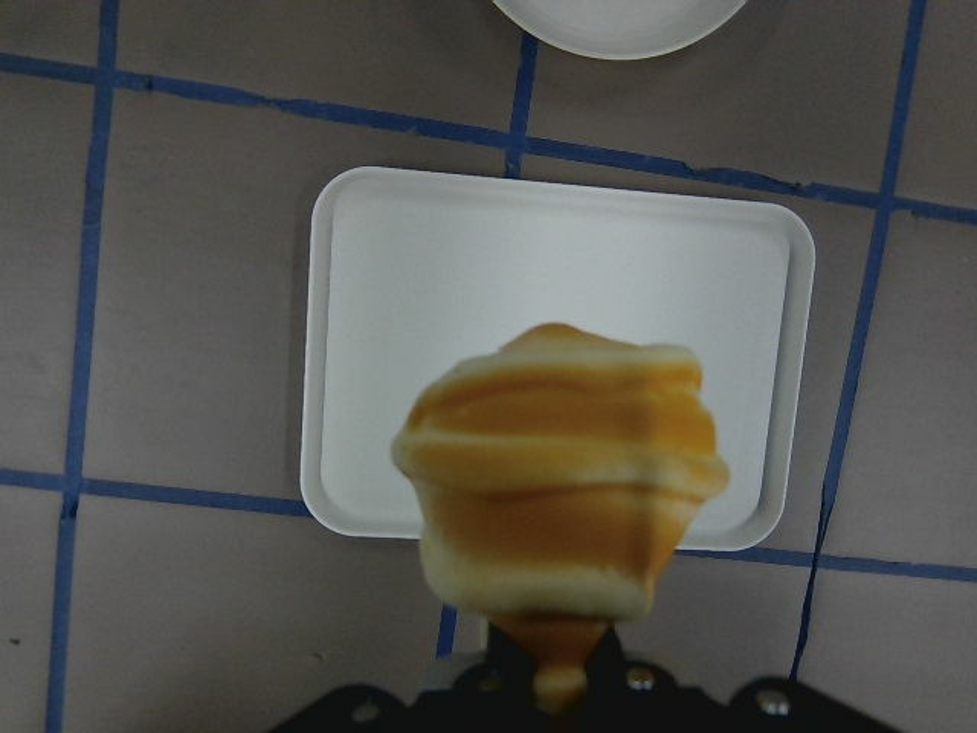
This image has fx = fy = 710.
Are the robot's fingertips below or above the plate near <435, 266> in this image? Below.
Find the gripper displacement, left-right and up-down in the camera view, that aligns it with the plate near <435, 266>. Left 4.7 cm; up 9.1 cm.
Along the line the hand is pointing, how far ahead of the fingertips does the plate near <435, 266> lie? Approx. 27.2 cm.
